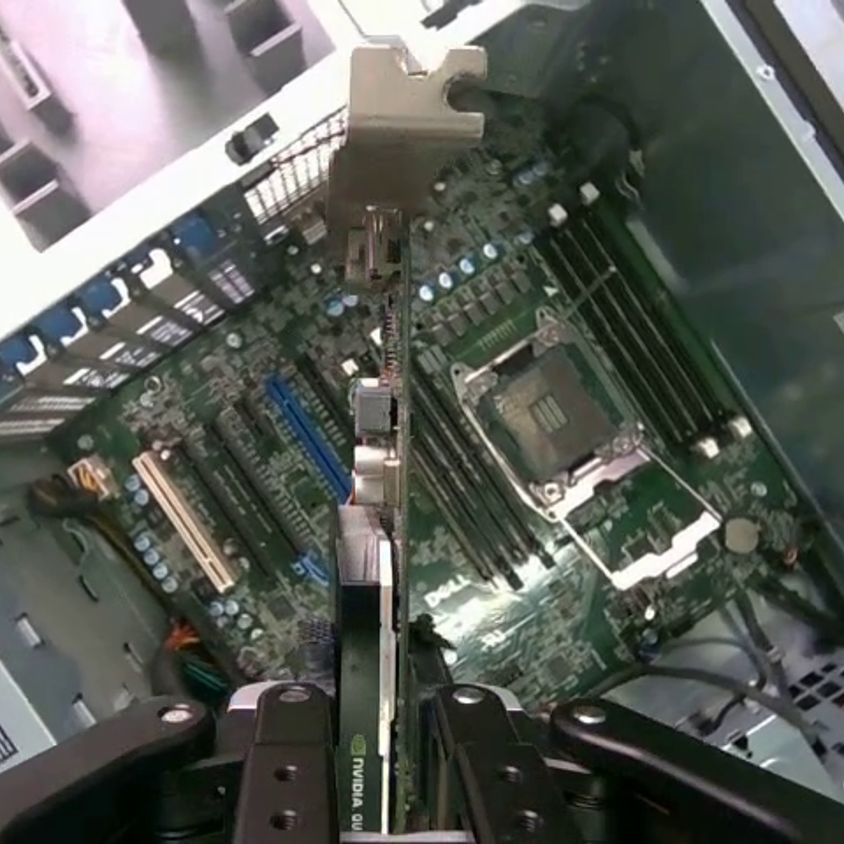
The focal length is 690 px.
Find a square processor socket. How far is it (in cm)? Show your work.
Pixel: (545, 408)
Opposite edges: (523, 371), (579, 462)
Apparent size = sqrt((579 - 523)^2 + (462 - 371)^2) = 107 px
Actual size ≈ 5.9 cm
Distance from the camera = focal length * actual size / apparent size = 690 * 5.9 / 107 = 38.0 cm
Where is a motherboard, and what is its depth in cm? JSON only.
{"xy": [602, 493], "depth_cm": 37.8}
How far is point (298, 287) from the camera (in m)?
0.380
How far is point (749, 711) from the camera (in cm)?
31.3
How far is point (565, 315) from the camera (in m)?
0.377
